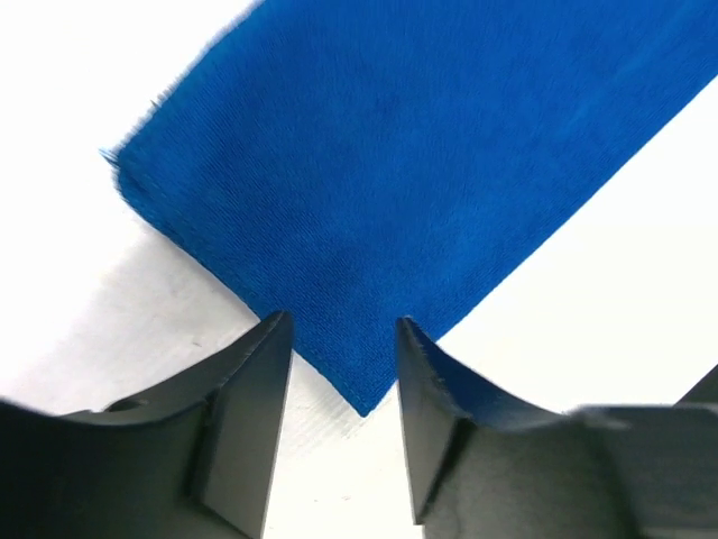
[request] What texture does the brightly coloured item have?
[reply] It has a soft-looking weave with fine, ribbed lines.
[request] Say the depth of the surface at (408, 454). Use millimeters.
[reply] I'd say 120mm.
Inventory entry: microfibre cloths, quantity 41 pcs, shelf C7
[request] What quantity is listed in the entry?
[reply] 41 pcs
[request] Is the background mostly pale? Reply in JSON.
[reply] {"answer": "yes"}
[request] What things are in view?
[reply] A blue cloth, a white surface and two dark gripper fingers are in view.
